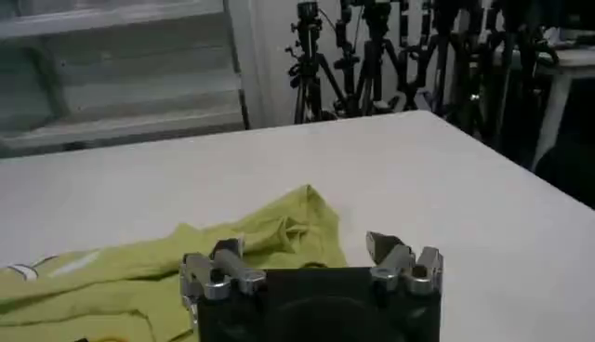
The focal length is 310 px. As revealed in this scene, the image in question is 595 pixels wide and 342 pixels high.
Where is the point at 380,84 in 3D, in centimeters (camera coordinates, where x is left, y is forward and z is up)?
(-33.3, 128.5, 38.8)

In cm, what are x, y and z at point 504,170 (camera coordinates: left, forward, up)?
(-28.2, 42.3, 0.9)

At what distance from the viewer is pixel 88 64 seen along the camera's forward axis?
4.527 ft

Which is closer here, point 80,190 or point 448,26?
point 80,190

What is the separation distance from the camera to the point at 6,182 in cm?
58.4

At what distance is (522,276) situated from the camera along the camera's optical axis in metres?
0.260

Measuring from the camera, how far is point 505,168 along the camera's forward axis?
428 mm

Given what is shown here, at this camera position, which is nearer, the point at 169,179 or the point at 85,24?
the point at 169,179

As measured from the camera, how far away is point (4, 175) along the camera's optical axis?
0.622m

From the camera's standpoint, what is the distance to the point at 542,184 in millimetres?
384

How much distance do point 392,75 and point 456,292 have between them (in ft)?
4.146

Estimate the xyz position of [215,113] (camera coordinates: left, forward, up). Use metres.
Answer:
(0.317, 1.133, 0.232)

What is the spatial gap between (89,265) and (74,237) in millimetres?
91

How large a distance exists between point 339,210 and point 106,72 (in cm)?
147.8

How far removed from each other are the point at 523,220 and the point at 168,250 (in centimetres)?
38.4

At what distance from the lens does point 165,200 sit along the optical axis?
454mm

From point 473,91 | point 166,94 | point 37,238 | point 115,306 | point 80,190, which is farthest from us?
point 166,94

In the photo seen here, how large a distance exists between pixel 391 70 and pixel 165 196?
1.179 meters

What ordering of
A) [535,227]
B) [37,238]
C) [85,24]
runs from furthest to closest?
[85,24]
[37,238]
[535,227]

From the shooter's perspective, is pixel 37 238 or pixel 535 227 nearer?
pixel 535 227

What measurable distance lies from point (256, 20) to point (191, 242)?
4.591 feet

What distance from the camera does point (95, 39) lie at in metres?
1.339

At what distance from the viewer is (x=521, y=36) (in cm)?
112.9
